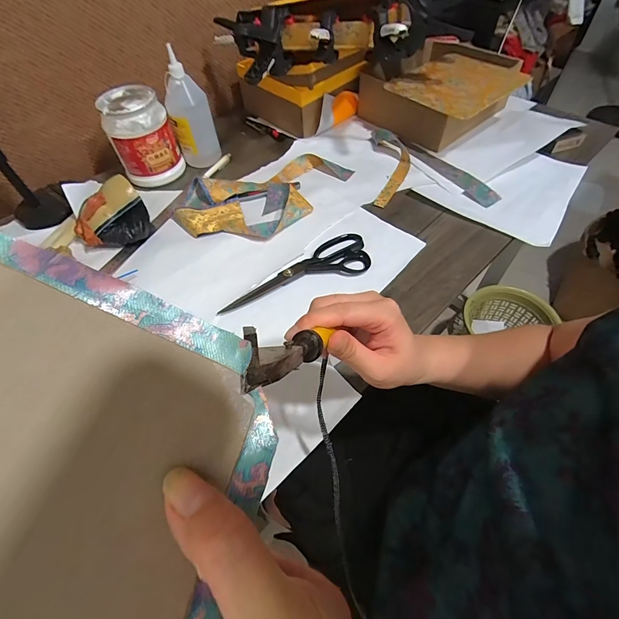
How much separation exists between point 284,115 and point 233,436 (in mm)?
763

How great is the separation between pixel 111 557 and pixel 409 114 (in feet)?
2.43

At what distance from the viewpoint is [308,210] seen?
581 millimetres

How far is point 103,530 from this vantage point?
0.363 feet

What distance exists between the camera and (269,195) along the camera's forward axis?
0.61m

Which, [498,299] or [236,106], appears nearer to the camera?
[236,106]

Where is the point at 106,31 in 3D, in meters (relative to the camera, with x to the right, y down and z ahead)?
(-0.365, -0.501, 0.611)

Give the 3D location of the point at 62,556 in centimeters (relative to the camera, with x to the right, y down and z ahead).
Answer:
(-7.5, 7.5, 10.3)

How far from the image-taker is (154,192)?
651 millimetres

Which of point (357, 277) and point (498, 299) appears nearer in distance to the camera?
point (357, 277)

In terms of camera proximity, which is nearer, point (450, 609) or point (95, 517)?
point (95, 517)

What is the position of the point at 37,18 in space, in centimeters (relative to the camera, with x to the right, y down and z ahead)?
(-44.2, -47.4, 55.2)

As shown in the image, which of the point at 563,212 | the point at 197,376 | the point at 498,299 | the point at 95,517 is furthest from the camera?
the point at 498,299

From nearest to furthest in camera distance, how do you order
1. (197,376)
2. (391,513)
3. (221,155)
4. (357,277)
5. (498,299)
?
(197,376)
(391,513)
(357,277)
(221,155)
(498,299)

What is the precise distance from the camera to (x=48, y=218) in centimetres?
61.6

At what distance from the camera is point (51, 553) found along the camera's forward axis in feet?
0.34

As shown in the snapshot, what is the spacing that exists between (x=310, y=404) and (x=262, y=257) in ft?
0.82

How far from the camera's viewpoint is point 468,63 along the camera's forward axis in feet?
2.28

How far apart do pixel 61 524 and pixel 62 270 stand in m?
0.09

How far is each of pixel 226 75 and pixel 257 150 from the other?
0.732 feet

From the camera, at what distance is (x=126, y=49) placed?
640 mm

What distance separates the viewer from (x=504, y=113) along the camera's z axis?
74.3 cm

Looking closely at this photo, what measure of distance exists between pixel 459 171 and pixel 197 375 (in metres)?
0.64
